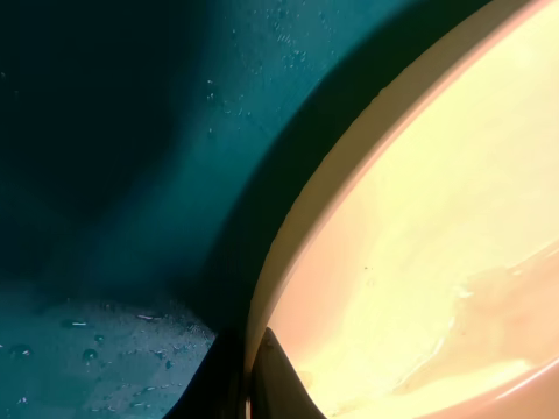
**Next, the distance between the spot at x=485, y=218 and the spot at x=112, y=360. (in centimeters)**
Approx. 10.6 cm

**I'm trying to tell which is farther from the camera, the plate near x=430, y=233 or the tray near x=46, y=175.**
The plate

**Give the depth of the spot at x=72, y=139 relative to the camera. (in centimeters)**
Approx. 6.1 cm

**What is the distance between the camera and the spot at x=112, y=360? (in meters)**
Approx. 0.090 m

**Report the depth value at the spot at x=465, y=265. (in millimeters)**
Approx. 118 mm

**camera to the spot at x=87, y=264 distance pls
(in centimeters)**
Approx. 7.4 cm

